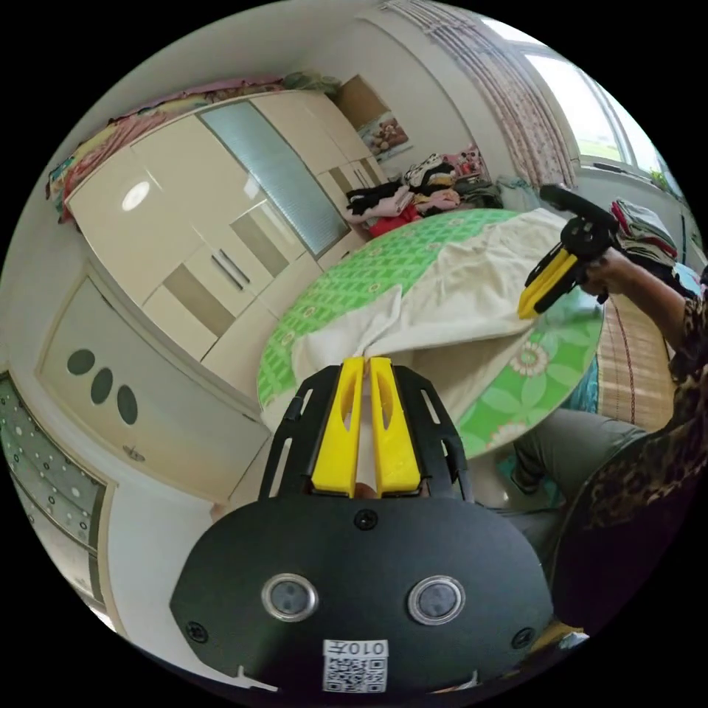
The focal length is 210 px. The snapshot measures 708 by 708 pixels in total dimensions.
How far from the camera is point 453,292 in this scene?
1.496 ft

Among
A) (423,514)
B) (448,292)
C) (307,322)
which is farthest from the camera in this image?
(307,322)

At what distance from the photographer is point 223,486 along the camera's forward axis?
171.2 cm

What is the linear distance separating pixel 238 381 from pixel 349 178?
195.5 cm

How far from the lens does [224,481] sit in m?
1.720

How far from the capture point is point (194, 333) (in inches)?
38.65

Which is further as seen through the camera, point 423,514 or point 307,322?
point 307,322

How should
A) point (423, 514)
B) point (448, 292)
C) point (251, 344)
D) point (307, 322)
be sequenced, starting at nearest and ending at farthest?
point (423, 514) → point (448, 292) → point (307, 322) → point (251, 344)

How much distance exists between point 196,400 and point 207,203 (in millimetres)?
1608

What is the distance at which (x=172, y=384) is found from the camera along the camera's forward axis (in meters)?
1.380

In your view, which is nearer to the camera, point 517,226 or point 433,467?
point 433,467

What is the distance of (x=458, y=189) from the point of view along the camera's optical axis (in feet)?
4.583

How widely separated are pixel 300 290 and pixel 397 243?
29.89 inches

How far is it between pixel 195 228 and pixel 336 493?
4.888 ft

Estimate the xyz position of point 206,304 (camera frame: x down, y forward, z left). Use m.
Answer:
(-0.334, 0.999, 0.881)

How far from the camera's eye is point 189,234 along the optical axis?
0.838 metres

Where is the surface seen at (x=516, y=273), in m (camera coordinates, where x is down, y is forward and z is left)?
(-0.211, 0.384, -0.387)

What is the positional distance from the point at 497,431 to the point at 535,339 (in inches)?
7.01

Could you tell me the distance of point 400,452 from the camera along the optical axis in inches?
2.76

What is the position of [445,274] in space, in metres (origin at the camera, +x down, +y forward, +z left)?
(-0.241, 0.518, -0.248)

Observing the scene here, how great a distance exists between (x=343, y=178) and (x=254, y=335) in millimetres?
1588

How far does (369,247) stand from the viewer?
3.644 feet
